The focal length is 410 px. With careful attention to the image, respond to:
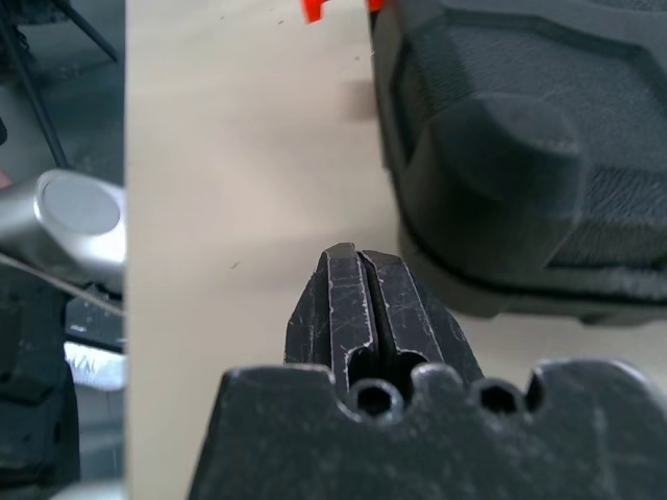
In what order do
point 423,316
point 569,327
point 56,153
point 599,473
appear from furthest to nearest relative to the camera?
point 56,153 → point 569,327 → point 423,316 → point 599,473

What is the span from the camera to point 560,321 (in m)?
0.13

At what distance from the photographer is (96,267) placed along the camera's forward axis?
0.33m

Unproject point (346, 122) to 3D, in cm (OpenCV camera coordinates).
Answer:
(0.8, -5.7, 19.0)

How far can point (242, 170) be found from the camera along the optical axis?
0.580ft

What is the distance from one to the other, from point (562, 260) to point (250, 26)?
0.21 m

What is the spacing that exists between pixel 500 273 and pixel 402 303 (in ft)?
0.15

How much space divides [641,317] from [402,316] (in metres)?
0.09

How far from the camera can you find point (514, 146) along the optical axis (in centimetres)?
9.2

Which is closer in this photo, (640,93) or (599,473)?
(599,473)

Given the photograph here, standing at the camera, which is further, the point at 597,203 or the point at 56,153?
the point at 56,153

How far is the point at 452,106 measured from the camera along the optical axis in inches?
4.08

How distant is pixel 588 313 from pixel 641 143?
48 millimetres

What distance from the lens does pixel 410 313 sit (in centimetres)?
6.9

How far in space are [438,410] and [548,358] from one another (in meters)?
0.09

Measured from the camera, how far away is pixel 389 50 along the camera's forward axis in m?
0.13

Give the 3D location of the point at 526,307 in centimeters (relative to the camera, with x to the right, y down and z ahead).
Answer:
(5.7, 1.8, 12.0)

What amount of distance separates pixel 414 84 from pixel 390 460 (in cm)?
10.0

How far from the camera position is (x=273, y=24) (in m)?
0.23

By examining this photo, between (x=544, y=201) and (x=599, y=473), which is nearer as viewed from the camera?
(x=599, y=473)

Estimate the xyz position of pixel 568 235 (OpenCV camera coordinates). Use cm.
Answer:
(5.5, -0.2, 9.5)

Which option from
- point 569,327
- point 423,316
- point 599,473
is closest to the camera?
point 599,473

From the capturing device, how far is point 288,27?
9.11 inches
